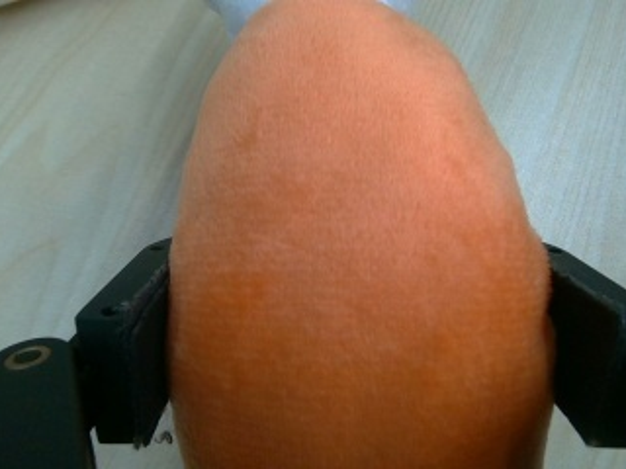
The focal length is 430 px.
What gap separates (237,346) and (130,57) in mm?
120

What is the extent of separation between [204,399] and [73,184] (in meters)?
0.099

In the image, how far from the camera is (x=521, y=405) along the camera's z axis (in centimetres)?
6.9

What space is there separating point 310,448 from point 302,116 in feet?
0.172

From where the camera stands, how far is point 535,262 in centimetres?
7.5

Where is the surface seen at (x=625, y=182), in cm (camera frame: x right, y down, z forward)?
(10.4, -1.7, 14.1)

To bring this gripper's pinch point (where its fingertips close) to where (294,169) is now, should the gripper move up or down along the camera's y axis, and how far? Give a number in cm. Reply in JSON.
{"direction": "up", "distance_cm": 1.8}

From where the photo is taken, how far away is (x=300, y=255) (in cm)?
6.6

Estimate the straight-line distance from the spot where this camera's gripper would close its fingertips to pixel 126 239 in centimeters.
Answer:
7.1

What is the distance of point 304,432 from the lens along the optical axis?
62mm

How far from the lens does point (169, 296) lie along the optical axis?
7.7 centimetres

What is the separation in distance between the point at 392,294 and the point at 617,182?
0.120 meters

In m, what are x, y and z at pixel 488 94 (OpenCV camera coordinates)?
(0.060, -0.048, 0.144)

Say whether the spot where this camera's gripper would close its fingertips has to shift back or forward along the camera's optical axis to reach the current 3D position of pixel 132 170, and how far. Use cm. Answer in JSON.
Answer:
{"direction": "forward", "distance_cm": 2.3}

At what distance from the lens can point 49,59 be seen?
5.56 inches

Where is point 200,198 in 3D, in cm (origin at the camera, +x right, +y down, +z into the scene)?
(-2.0, -0.6, 7.4)

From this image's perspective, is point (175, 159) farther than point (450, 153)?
Yes

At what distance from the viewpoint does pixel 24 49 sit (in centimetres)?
14.2

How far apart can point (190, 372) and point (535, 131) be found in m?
0.133

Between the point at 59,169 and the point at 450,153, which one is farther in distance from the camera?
the point at 59,169

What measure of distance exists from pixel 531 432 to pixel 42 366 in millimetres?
78

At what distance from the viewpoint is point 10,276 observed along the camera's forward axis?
13.0 centimetres

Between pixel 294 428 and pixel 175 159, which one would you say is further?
pixel 175 159

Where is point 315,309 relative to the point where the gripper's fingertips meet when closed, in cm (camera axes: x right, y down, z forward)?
(-0.9, 0.4, -4.9)

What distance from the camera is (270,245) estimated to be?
6.7 centimetres
